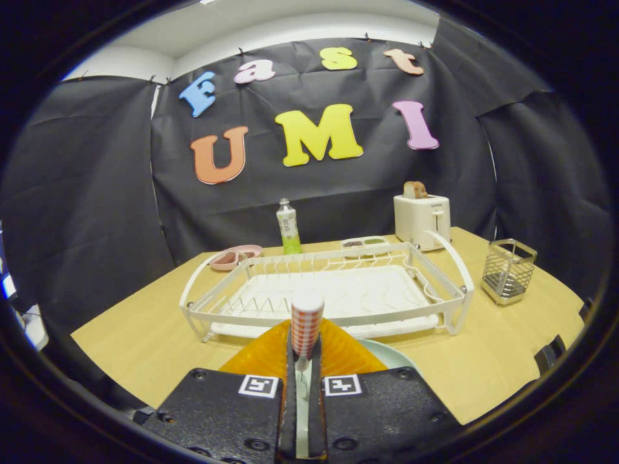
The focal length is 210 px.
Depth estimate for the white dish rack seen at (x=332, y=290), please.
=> 39.7 centimeters
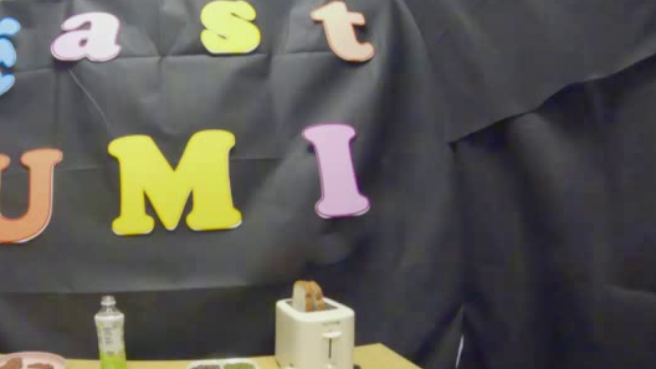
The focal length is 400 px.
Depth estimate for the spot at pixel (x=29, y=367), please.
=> 59.2 centimeters
